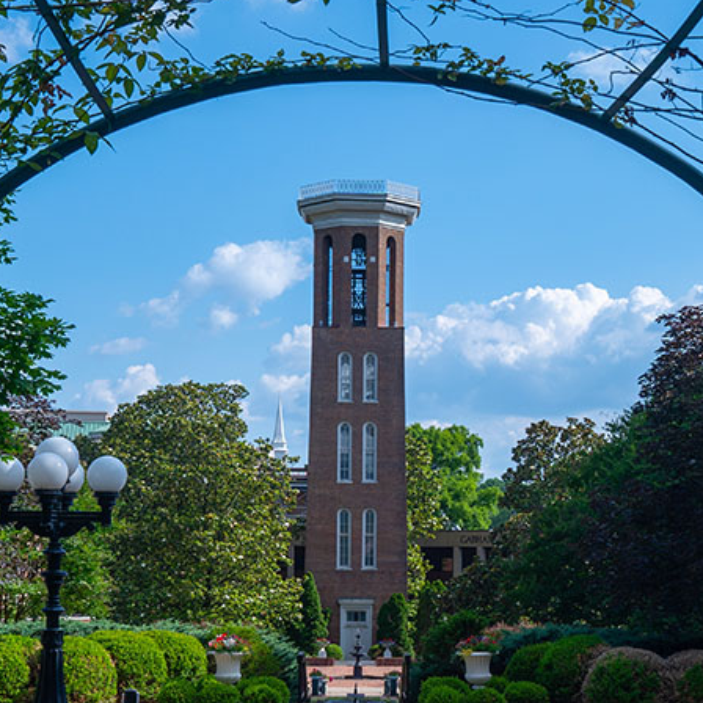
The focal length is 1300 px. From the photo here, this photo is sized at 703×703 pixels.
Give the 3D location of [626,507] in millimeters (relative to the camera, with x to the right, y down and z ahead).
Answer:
(4881, 2767, 22950)

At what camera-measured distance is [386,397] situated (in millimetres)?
50930

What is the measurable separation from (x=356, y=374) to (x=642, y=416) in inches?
982

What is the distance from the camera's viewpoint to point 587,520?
25.2 m

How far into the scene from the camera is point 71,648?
19921 millimetres

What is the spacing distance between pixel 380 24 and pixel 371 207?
4693 cm

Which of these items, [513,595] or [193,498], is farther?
[193,498]

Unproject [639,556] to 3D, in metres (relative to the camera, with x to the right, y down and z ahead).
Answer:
(4.93, 3.50, 22.15)

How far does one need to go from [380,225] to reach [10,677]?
34377 mm

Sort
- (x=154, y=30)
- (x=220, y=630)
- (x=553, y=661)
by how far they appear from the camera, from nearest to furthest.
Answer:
(x=154, y=30) < (x=553, y=661) < (x=220, y=630)

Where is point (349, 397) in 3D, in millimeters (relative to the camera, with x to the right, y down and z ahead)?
(-91, 1821, 50965)

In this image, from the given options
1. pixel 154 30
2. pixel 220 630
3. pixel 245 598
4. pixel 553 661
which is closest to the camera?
pixel 154 30

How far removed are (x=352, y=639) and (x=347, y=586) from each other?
2.08m

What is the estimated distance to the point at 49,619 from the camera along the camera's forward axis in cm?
1287

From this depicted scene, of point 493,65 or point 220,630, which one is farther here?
point 220,630

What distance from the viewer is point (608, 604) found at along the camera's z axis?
986 inches

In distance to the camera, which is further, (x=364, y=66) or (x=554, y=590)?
(x=554, y=590)

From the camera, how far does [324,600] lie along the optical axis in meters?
50.5

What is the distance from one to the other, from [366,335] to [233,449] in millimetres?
15322

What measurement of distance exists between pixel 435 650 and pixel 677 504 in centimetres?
519

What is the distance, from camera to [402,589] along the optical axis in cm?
5050

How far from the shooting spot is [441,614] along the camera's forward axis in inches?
1548

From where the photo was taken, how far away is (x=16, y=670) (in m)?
19.8
